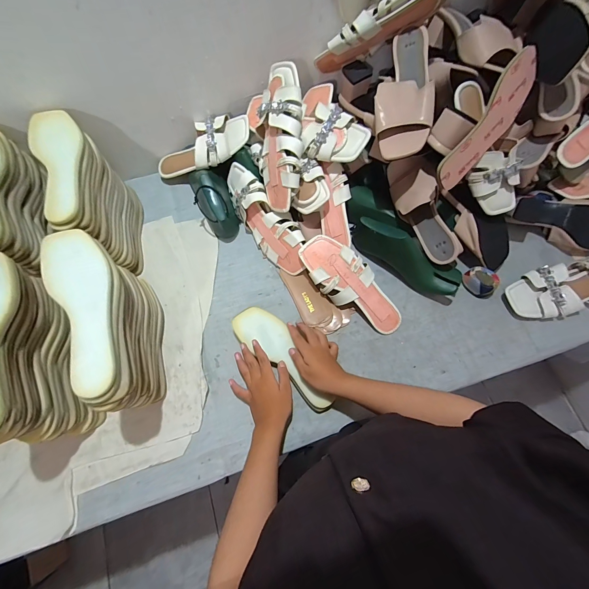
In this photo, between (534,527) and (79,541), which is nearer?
(534,527)

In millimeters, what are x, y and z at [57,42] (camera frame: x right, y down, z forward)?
(-360, -385, 455)

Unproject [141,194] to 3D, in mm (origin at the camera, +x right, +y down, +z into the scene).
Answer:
(-361, -236, 706)

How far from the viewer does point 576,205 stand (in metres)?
0.617

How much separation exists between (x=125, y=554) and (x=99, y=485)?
90.9cm

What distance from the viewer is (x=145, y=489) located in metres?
0.502

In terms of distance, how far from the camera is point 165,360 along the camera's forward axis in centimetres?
57.6

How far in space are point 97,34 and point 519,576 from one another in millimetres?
771

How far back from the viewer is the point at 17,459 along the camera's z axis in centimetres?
51.2

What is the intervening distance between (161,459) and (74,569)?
99.6cm

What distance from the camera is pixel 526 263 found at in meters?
0.627

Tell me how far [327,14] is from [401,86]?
0.192m

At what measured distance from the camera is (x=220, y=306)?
62.1cm

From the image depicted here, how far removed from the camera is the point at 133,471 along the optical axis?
0.513 metres

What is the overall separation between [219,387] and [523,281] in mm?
634

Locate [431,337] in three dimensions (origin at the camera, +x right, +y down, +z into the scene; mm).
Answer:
(272, 86, 593)

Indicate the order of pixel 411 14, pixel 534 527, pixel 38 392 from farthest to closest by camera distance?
pixel 411 14, pixel 38 392, pixel 534 527

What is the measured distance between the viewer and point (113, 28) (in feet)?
1.536

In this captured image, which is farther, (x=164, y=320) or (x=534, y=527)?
(x=164, y=320)

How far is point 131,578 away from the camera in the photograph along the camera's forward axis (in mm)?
1046

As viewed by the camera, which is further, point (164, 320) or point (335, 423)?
point (164, 320)

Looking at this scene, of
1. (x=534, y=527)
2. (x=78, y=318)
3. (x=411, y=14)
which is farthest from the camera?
(x=411, y=14)

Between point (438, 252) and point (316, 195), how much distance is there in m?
0.262
